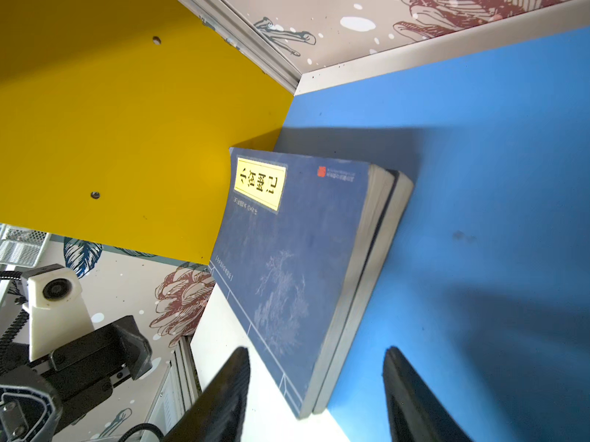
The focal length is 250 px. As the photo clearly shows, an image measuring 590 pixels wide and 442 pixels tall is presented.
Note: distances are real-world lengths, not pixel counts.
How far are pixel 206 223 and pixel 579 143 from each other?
27.1 cm

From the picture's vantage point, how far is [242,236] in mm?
224

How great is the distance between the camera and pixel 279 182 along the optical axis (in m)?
0.183

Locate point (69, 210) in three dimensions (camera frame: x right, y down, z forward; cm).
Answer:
(-17.5, -0.8, 21.1)

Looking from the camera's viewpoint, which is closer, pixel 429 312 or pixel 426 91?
pixel 429 312

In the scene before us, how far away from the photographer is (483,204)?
0.342 feet

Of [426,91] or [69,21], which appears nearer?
[426,91]

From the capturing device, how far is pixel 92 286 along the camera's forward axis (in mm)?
594

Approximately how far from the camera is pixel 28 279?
0.264 metres

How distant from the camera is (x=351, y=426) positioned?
12.5cm

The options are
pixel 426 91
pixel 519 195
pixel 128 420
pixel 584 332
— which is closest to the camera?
pixel 584 332

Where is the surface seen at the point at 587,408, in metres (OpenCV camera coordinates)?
(0.088, 0.053, 0.068)

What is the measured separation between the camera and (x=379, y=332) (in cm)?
12.7

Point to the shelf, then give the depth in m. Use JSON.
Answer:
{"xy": [78, 114], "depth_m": 0.200}

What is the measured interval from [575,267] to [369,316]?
0.282 feet

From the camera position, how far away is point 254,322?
0.182 m

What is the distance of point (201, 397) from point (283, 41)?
0.644 m

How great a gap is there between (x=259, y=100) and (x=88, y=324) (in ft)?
0.983
